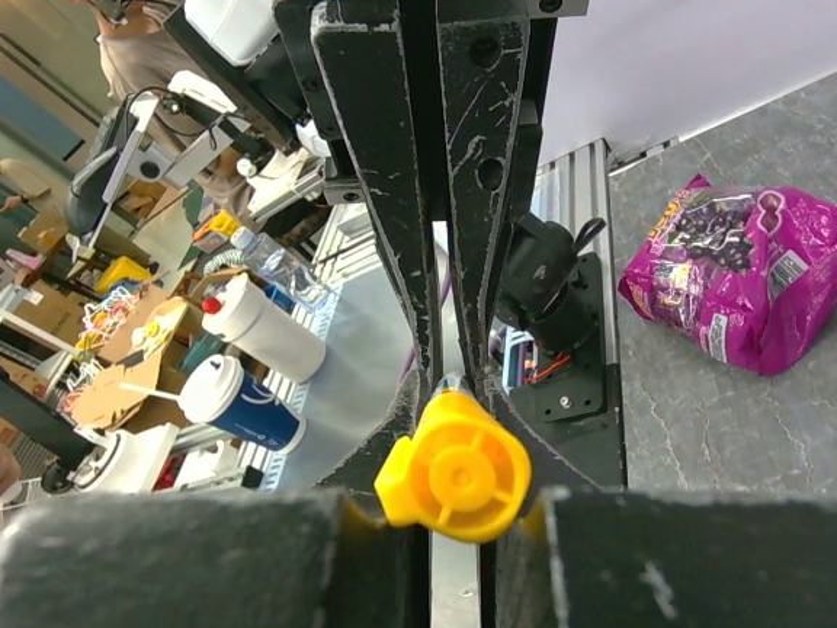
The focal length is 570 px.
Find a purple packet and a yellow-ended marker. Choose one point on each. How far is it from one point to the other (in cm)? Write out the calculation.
Purple packet: at (744, 269), depth ~ 42.1 cm
Yellow-ended marker: at (454, 480), depth ~ 6.6 cm
Gap across the image ~ 21.8 cm
Depth gap = 42.1 - 6.6 = 35.5 cm
Straight-line distance = sqrt(gap across the image**2 + depth gap**2) = sqrt(21.8**2 + 35.5**2) = 41.7 cm
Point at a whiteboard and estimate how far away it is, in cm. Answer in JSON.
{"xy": [679, 48], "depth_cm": 64.8}
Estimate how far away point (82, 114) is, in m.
3.844
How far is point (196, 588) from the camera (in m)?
0.031
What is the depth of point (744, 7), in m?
0.603
